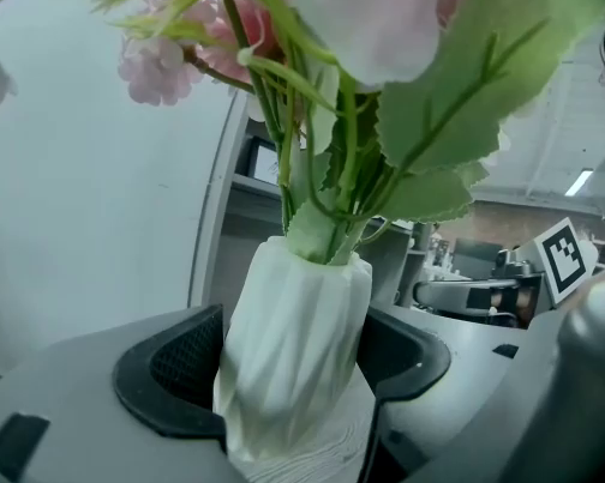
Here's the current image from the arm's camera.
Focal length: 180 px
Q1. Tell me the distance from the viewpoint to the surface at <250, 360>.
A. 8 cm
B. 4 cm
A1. A. 8 cm

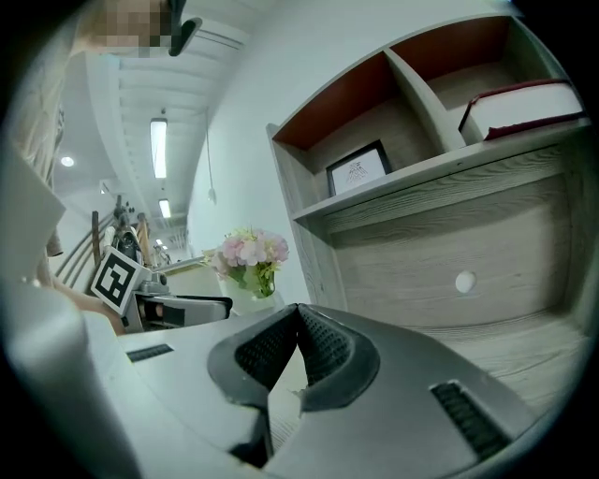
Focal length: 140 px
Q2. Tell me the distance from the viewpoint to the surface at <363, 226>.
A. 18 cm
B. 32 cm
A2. B. 32 cm

